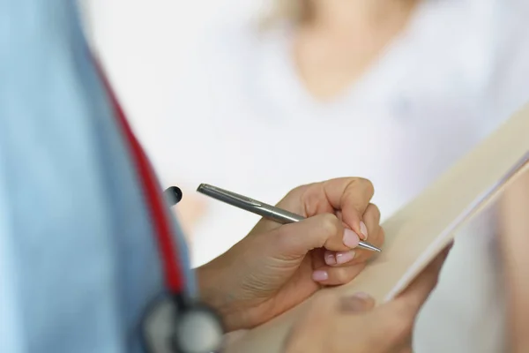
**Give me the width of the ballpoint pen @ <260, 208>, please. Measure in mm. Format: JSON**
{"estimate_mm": 8}

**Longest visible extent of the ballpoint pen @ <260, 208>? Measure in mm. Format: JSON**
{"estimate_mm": 130}

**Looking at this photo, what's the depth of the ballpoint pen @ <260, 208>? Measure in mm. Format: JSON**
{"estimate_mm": 544}

